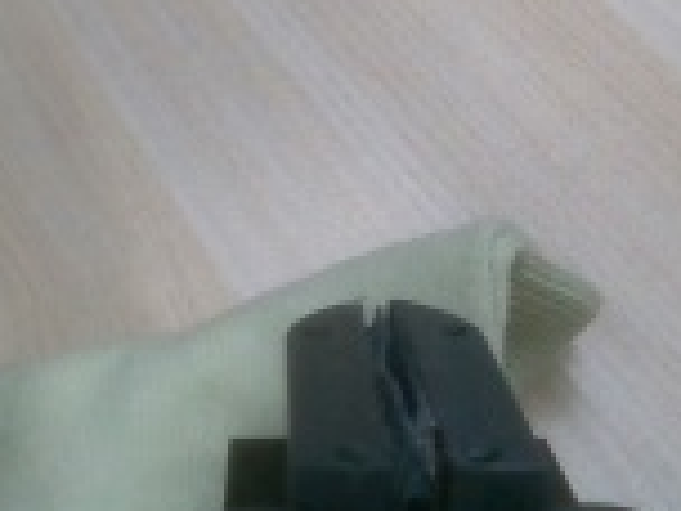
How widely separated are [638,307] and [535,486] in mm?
77

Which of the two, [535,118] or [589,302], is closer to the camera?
[589,302]

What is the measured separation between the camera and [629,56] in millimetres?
167

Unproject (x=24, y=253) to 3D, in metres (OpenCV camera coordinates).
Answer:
(-0.051, 0.000, 0.156)

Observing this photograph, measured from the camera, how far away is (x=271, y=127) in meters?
0.166

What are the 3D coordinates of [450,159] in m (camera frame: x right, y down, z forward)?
(0.017, -0.015, 0.159)

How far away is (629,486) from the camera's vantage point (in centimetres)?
12.8

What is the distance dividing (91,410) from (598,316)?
0.073m

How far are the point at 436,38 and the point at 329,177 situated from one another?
0.111ft

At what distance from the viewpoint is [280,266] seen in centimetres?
15.1

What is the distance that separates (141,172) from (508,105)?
0.203 ft

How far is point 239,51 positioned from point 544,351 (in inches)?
3.06

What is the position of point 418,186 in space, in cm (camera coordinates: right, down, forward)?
(1.2, -1.1, 15.7)

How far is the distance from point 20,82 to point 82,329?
0.054 meters

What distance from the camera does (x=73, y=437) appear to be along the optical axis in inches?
4.45

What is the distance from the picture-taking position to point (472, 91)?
0.166 m

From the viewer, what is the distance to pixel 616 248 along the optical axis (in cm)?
14.8

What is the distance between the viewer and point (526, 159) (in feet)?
0.517

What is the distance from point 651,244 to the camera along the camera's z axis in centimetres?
14.8
